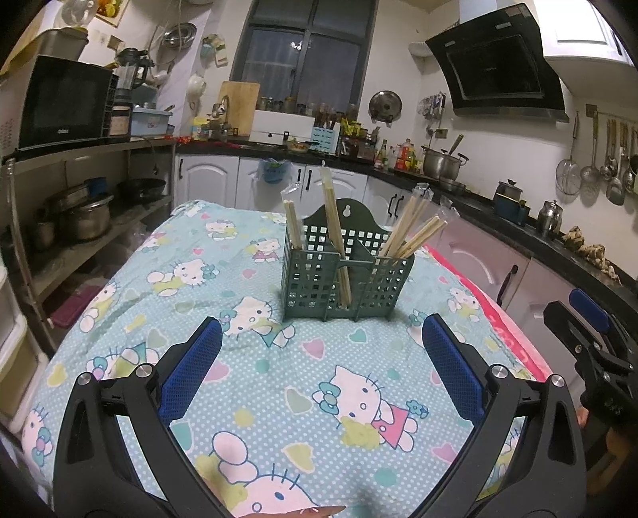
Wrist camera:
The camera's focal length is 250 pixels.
Point to the light blue Hello Kitty cloth, then give the depth in inches.
[255, 371], 9.4 inches

what's the real distance the dark green slotted utensil holder seen at [346, 279] to the spot at pixel [202, 203]
I need it in inches. Leave out the unit.
23.1

Camera-to-spot at pixel [443, 346] range (inches)? Leave out the unit.
3.4

